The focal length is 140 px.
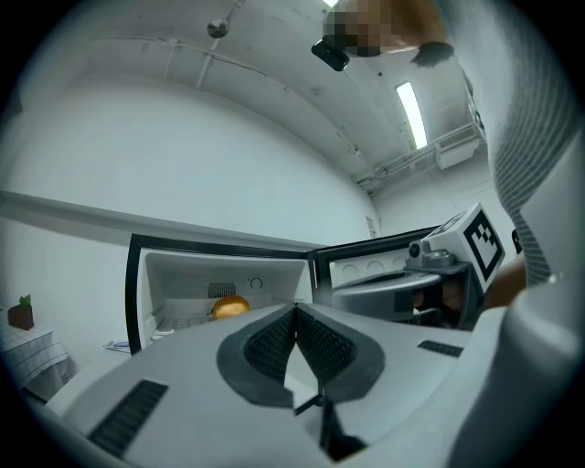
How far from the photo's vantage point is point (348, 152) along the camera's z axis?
7.499ft

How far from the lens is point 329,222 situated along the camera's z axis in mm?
1749

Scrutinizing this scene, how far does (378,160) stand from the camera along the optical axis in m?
2.617

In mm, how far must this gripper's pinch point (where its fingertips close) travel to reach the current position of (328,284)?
243

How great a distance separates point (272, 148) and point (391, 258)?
1709 mm

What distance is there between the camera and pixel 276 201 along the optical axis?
4.269 feet

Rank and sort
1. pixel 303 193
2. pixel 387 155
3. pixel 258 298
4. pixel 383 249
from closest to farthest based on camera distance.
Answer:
pixel 383 249 → pixel 258 298 → pixel 303 193 → pixel 387 155

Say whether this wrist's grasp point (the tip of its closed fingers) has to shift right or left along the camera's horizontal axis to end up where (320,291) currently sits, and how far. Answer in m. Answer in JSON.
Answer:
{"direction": "right", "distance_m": 0.060}

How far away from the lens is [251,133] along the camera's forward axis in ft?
4.471

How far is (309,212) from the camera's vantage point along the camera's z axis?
156.1 cm

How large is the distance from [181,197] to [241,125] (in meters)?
1.139

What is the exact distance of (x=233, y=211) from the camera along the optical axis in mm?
1001

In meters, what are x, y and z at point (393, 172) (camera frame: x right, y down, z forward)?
(2.312, -1.398, 2.654)

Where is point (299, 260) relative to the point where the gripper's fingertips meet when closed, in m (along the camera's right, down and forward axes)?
(0.006, 0.022, 0.256)

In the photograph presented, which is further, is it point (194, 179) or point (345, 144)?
point (345, 144)

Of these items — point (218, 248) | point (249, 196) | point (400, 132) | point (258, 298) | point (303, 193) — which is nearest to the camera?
point (218, 248)

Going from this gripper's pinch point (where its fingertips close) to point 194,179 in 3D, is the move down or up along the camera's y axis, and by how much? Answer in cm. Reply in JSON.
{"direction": "up", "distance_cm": 44.3}

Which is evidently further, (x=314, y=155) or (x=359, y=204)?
(x=359, y=204)

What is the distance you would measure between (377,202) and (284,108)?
3.114 meters

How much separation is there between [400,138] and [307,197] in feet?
8.119

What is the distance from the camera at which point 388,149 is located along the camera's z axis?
7.603ft

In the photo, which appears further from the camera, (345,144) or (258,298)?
(345,144)

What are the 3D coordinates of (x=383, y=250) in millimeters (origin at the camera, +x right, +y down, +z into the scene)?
(202, 42, 279)

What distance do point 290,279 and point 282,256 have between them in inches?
5.14

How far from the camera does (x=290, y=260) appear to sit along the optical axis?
34.6 cm

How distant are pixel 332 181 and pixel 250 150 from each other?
1.437 m

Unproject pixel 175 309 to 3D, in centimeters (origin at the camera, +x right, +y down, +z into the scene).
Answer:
(-33.2, 21.7, 28.6)
